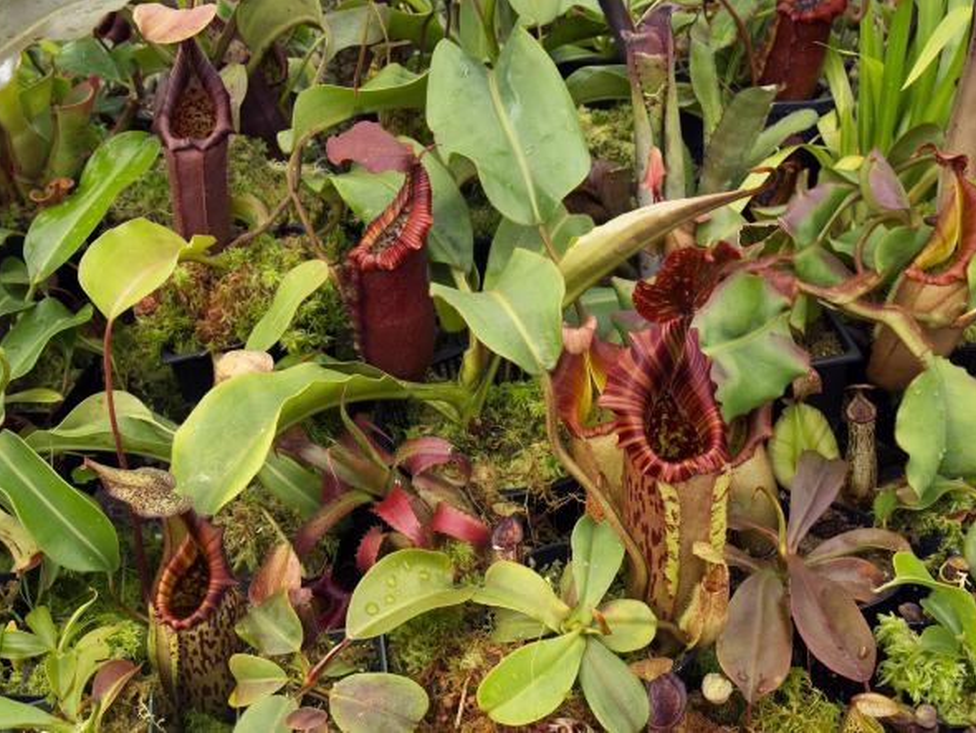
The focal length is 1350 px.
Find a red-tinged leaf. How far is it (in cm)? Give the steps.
Position in the image: (756, 636)
Edges: (750, 702), (763, 571)
Apparent span = sqrt((763 - 750)**2 + (702 - 571)**2) = 132 px
Physical span ~ 7.7 cm
Distance = focal length * physical span / apparent span = 1350 * 7.7 / 132 = 78.8 cm
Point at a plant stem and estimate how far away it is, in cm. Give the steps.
Position in the image: (121, 454)
Edges: (105, 325), (144, 596)
Apparent span = sqrt((144 - 105)**2 + (596 - 325)**2) = 274 px
Physical span ~ 16.9 cm
Distance = focal length * physical span / apparent span = 1350 * 16.9 / 274 = 83.3 cm
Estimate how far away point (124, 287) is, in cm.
86.9
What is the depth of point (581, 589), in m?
0.795
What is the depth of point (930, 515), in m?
0.893
